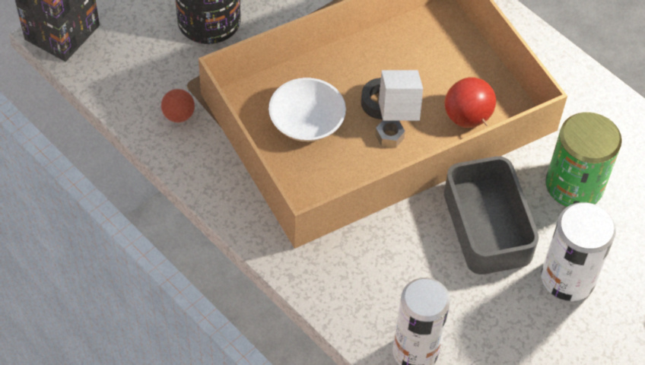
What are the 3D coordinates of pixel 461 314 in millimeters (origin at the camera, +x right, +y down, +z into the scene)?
(163, 155, 1611)

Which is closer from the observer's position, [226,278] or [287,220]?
[287,220]

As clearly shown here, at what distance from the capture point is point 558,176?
1659mm

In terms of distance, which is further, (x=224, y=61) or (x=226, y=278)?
(x=226, y=278)

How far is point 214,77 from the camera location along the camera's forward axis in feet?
5.75

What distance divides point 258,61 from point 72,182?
0.64 metres

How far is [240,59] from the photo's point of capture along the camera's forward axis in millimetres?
1750

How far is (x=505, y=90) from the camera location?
1.79m

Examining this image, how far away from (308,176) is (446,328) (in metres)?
0.26

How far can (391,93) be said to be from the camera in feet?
5.54

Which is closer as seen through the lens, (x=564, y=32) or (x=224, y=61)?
(x=224, y=61)

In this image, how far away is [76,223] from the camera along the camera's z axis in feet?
3.95

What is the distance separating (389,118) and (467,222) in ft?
0.53

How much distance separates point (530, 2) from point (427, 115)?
4.108ft

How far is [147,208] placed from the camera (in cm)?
262.9

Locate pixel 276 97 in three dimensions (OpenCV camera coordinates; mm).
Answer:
(-58, -108, 1744)

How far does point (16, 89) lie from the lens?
211.1cm
